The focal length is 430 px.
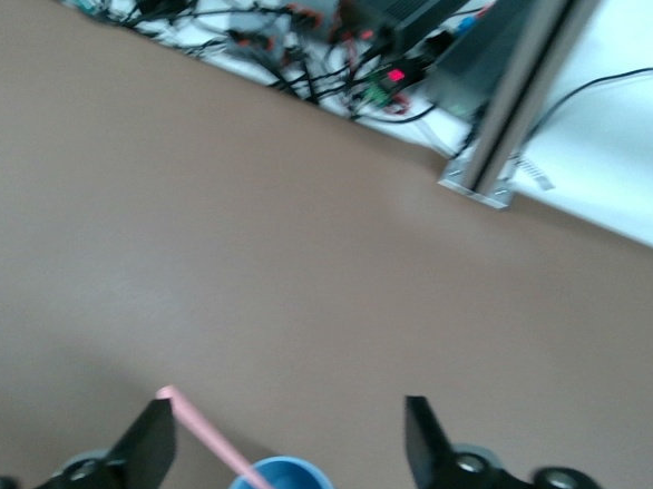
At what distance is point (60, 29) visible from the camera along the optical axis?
2.152ft

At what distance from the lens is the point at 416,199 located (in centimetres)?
51.4

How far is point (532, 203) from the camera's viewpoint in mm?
513

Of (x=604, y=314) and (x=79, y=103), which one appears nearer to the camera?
(x=604, y=314)

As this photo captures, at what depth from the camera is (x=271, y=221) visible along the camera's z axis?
501 millimetres

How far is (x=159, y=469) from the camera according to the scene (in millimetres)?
134

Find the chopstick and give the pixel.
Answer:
[210, 433]

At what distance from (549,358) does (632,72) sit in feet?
1.452

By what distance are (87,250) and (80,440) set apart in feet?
0.668

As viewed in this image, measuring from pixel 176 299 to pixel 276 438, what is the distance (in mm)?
178

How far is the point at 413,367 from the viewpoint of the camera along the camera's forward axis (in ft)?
1.401

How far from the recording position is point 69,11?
674 millimetres

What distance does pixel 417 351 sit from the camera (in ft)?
1.424

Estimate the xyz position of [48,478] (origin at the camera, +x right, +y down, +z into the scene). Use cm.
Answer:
(-24.8, 20.9, 37.3)

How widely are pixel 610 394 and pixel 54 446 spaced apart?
0.529 m

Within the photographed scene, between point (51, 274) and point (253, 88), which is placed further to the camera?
point (253, 88)

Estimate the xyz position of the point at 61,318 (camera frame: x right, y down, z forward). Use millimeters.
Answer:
(-280, 78, 446)

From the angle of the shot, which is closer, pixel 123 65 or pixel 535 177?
pixel 535 177
